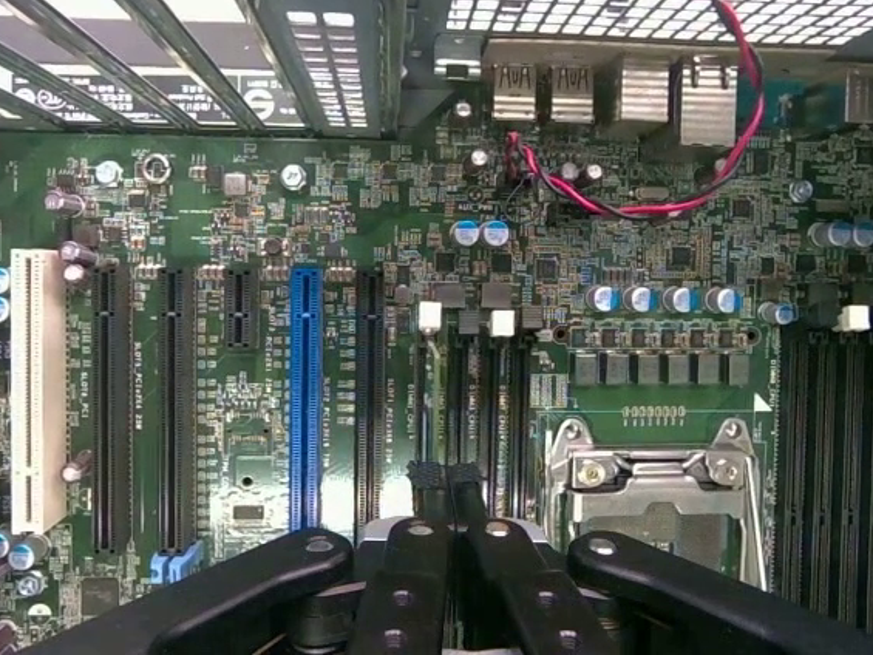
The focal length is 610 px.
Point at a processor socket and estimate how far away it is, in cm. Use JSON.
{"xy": [655, 476], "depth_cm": 20.1}
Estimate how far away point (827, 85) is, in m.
0.188
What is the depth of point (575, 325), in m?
0.205
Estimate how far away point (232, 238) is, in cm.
19.8
